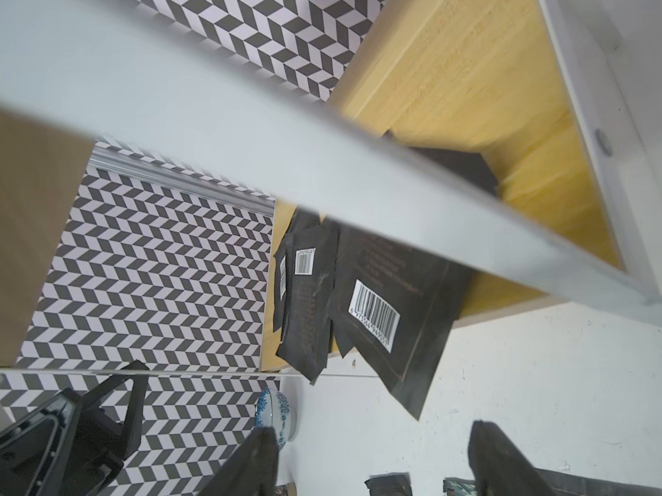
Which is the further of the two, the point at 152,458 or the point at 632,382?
the point at 632,382

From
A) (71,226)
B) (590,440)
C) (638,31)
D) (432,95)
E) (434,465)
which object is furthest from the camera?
(71,226)

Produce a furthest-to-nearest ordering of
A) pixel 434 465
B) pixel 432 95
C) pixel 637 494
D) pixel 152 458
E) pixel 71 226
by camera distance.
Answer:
pixel 71 226
pixel 434 465
pixel 637 494
pixel 432 95
pixel 152 458

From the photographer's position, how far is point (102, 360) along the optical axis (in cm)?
60.3

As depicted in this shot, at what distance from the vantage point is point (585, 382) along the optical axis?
0.640 ft

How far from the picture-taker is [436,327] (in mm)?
98

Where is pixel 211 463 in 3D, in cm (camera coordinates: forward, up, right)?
(62.4, -40.0, -23.6)

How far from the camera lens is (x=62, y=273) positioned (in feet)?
2.029

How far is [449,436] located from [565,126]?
0.272m

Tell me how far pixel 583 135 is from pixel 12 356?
31.2cm

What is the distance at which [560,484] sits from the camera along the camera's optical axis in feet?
0.637

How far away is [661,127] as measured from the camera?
0.189 m

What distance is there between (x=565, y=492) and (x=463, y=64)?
0.247m

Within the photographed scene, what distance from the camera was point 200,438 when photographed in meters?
0.629

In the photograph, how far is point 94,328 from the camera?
61.2 centimetres

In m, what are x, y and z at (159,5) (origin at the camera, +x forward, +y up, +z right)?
(0.421, 0.290, -0.219)

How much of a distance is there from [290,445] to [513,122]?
0.582 metres

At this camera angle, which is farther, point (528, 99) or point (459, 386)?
point (459, 386)

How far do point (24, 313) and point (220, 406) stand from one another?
0.521 m

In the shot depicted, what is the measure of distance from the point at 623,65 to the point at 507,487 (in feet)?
0.932

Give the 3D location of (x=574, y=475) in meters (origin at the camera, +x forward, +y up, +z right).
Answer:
(0.189, -0.137, 0.156)

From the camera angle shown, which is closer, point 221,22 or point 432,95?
point 432,95

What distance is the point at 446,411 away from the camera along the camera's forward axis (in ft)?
0.924
